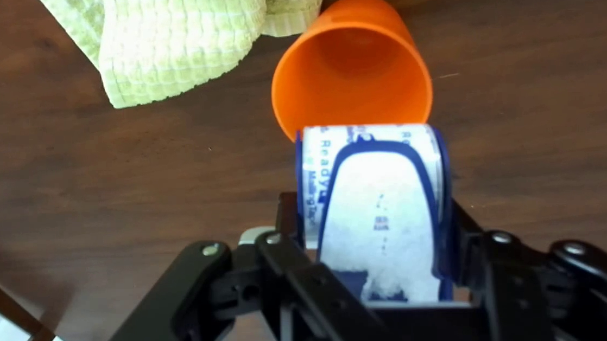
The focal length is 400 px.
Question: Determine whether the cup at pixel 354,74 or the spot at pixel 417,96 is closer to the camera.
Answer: Looks like the spot at pixel 417,96.

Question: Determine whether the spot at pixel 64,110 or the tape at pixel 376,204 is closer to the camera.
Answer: Looks like the tape at pixel 376,204.

